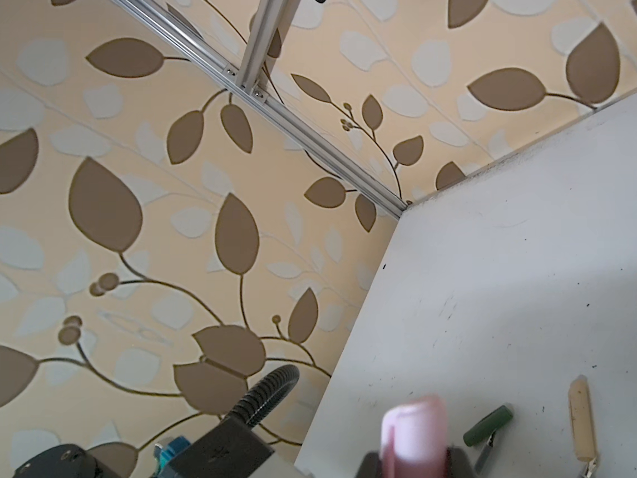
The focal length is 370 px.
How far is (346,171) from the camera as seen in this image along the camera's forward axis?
898mm

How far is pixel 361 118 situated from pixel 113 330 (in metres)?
0.56

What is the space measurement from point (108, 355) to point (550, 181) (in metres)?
0.74

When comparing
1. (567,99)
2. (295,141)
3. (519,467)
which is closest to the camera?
(519,467)

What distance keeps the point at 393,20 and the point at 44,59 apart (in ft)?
1.94

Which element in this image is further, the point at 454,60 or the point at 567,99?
the point at 454,60

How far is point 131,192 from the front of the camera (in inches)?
30.47

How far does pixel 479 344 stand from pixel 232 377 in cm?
51.0

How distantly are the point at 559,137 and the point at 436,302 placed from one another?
0.28 m

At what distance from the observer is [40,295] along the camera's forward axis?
707mm

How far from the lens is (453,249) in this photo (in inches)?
22.71

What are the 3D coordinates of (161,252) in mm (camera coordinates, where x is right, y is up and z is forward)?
(-266, -25, 769)

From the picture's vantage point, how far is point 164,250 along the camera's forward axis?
0.77 metres

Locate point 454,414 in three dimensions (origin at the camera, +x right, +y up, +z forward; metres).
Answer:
(0.153, -0.185, 0.386)

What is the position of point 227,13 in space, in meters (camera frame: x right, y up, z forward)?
(-0.144, 0.368, 0.735)

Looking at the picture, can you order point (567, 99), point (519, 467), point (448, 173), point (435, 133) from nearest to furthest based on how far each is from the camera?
point (519, 467) < point (567, 99) < point (435, 133) < point (448, 173)

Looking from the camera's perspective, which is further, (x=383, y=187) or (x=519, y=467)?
(x=383, y=187)

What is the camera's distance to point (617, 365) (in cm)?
24.7

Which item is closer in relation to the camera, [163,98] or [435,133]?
[435,133]

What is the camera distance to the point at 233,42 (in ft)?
2.59

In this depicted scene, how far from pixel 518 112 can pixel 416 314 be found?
33.7cm

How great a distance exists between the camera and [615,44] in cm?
38.7

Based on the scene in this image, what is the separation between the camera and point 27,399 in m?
0.68
